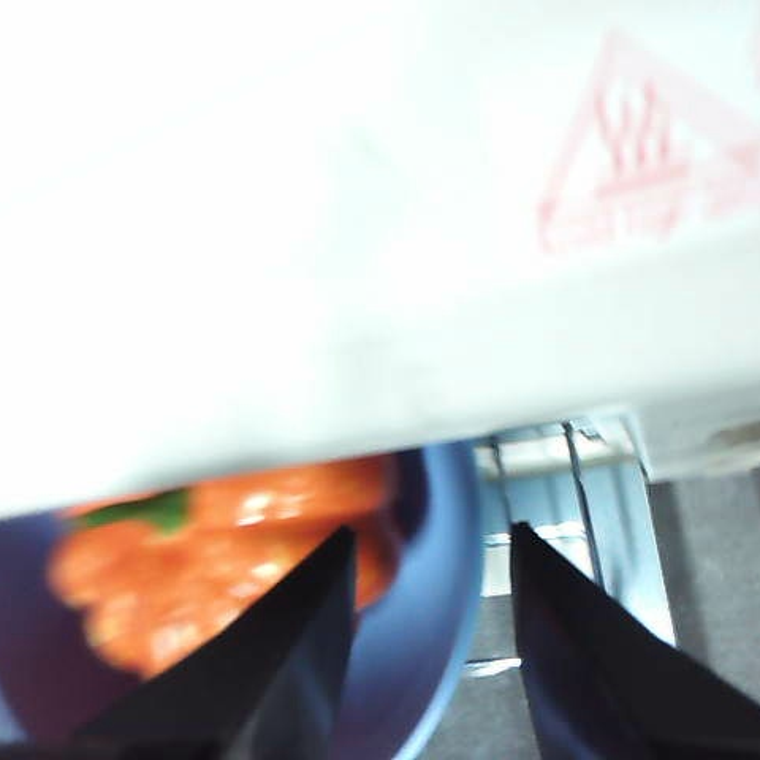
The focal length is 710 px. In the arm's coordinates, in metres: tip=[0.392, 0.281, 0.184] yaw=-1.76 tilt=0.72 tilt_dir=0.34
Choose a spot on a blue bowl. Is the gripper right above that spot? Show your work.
Blue bowl: pixel (48, 703)
Where the gripper would land: (489, 549)
Offset right in the picture: about -0.107 m
Offset up in the picture: about -0.037 m
Picture right, in the arm's axes = (cos(yaw), sin(yaw)) = (cos(-1.76), sin(-1.76)) = (-0.188, -0.982)
Picture up, in the arm's axes = (-sin(yaw), cos(yaw)) = (0.982, -0.188)
Move = offset right * picture right + offset up * picture up = -0.107 * (-0.188, -0.982) + (-0.037) * (0.982, -0.188) = (-0.016, 0.112) m
Target = tip + move = (0.392, 0.281) + (-0.016, 0.112) = (0.376, 0.393) m
Length of the move = sqrt((-0.016)^2 + 0.112^2) = 0.113 m
Lined up (within 0.02 m)? 0.113 >= 0.02, so no
